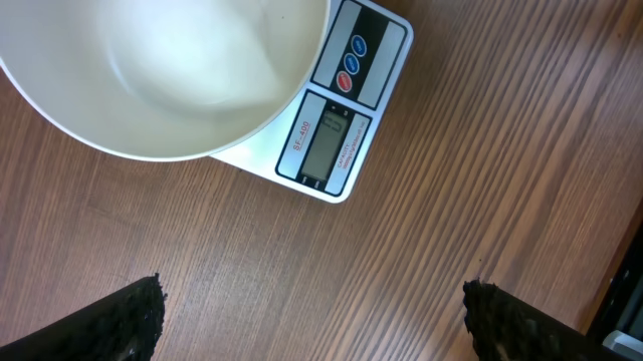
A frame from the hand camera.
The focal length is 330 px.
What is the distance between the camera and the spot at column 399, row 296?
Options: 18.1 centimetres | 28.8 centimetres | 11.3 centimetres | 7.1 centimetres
28.8 centimetres
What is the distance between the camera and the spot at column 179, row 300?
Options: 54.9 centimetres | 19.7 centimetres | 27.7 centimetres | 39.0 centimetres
27.7 centimetres
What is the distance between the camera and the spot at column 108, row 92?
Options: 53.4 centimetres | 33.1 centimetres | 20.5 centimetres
20.5 centimetres
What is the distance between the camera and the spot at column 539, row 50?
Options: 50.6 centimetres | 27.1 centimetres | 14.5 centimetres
27.1 centimetres
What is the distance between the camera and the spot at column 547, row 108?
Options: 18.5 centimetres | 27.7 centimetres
27.7 centimetres
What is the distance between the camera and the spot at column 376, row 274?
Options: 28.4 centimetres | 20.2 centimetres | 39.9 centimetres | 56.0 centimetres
28.4 centimetres
